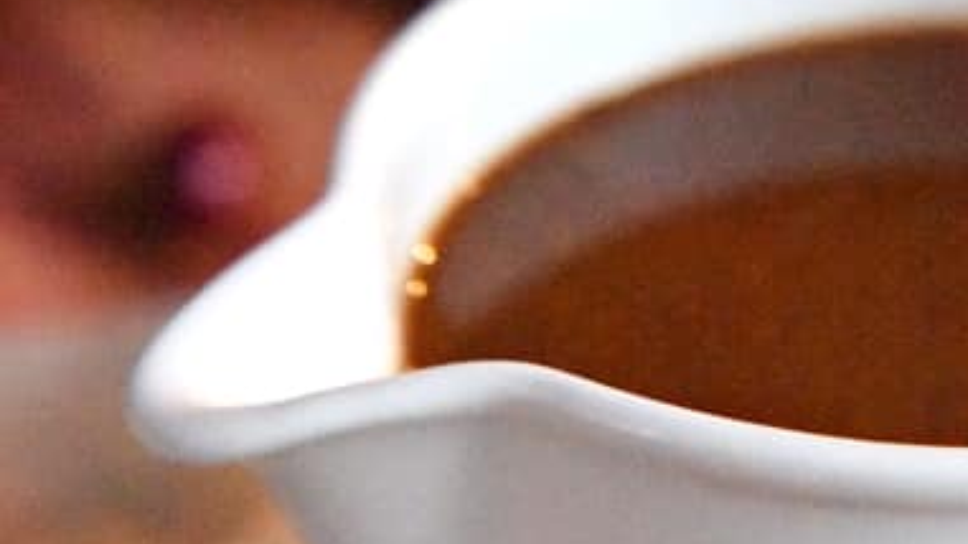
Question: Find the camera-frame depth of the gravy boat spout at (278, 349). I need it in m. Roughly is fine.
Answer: Roughly 0.32 meters.

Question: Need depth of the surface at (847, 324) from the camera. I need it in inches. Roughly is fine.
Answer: Roughly 13 inches.

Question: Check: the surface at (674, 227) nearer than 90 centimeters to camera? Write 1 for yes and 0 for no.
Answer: 1

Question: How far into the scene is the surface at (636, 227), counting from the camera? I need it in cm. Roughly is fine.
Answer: Roughly 35 centimeters.

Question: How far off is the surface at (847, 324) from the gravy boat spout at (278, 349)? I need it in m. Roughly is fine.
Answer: Roughly 0.04 meters.

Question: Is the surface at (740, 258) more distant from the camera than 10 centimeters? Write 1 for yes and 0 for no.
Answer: 1

